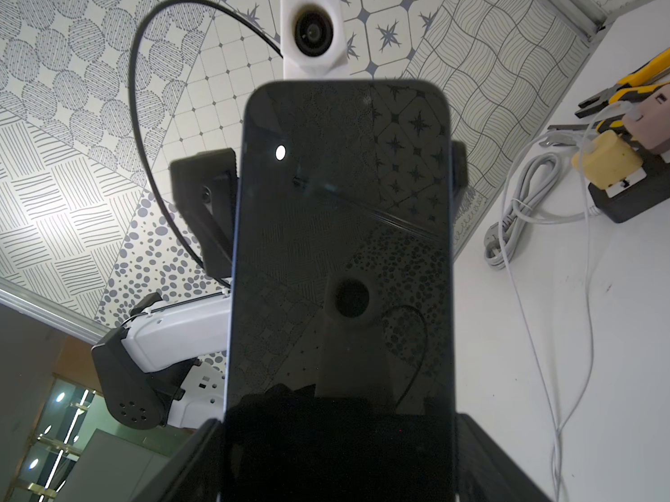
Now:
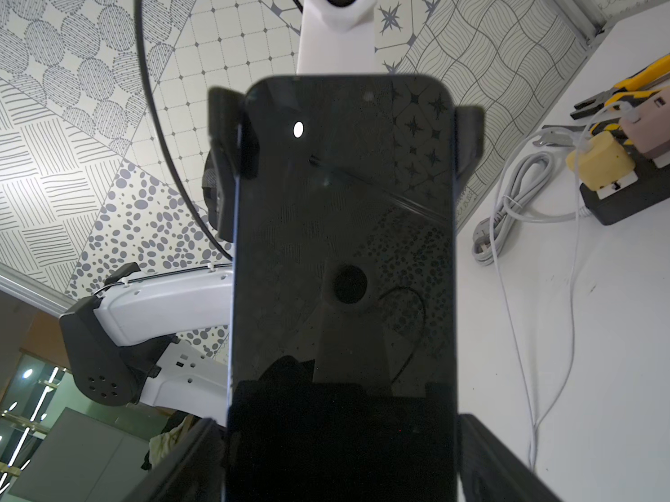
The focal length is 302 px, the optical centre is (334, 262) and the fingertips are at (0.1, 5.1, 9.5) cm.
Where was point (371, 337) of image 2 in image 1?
[372, 353]
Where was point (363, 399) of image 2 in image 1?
[368, 412]
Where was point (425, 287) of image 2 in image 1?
[415, 302]
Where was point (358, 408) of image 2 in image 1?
[361, 422]
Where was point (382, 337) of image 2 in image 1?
[384, 353]
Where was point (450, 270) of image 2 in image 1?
[441, 283]
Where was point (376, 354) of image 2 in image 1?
[379, 370]
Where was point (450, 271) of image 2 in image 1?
[443, 284]
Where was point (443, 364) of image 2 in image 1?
[438, 381]
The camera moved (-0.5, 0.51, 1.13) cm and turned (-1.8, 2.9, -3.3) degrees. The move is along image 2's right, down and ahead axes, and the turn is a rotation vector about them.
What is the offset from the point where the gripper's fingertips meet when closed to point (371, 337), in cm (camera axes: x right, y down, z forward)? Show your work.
In image 1: (372, 353)
Lens distortion: small
Without the rotation = (372, 353) rotated by (1.8, -2.9, 3.3) degrees = (351, 344)
Shift in x = 351 - 371 = -20 px
Pixels from centre = 351 - 334 = 17 px
Depth = (focal length * move right - pixels from centre * move ahead) / shift = (302 * (-0.5) - 17 * 1.13) / (-20) = (-151 - 19.21) / (-20) = -170.21 / (-20) = 8.5 cm
Right of the camera = (x - centre x) * depth / focal length = (371 - 334) * 8.5 / 302 = 1.0 cm
Down from the camera = (y - centre y) * depth / focal length = (337 - 262) * 8.5 / 302 = 2.1 cm
Offset = (right, down, depth) - fingertips = (1.0, 2.1, 8.5) - (0.1, 5.1, 9.5) = (0.9, -3.0, -1.0) cm
Between the fingers? no
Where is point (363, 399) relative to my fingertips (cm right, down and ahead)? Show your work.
In image 1: (368, 412)
Lens distortion: small
Without the rotation = (368, 412) rotated by (1.8, -2.9, 3.3) degrees = (344, 401)
Shift in x = 344 - 363 = -19 px
Pixels from centre = 344 - 334 = 10 px
Depth = (focal length * move right - pixels from centre * move ahead) / shift = (302 * (-0.5) - 10 * 1.13) / (-19) = (-151 - 11.3) / (-19) = -162.3 / (-19) = 8.5 cm
Right of the camera: about 0.8 cm
Down from the camera: about 3.6 cm
Offset = (right, down, depth) - fingertips = (0.8, 3.6, 8.5) - (0.1, 5.1, 9.5) = (0.7, -1.5, -1.0) cm
Between the fingers? maybe
